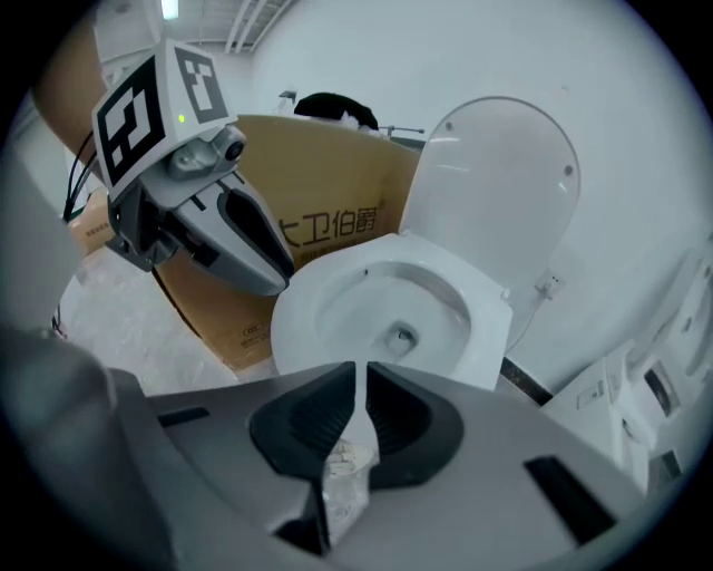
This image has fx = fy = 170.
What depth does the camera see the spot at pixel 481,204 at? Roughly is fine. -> about 31 centimeters
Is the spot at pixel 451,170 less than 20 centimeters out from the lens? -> no
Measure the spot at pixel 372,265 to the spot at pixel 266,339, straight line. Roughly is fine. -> about 42 centimeters
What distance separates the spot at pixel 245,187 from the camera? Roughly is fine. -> about 13 centimeters
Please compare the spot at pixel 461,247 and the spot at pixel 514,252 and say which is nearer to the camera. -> the spot at pixel 514,252
